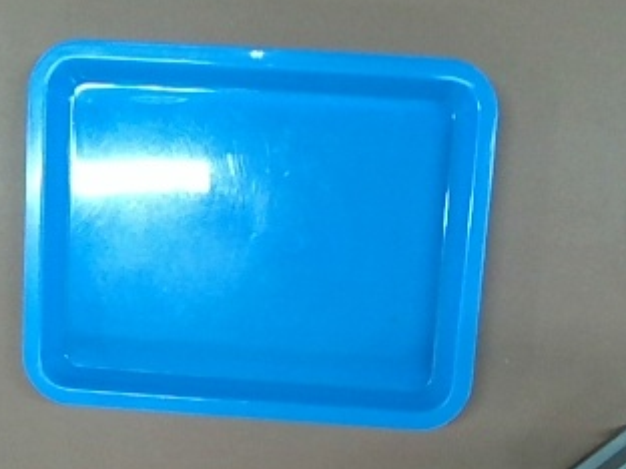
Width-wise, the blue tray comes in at 331 millimeters.
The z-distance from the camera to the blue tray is 584 millimeters.
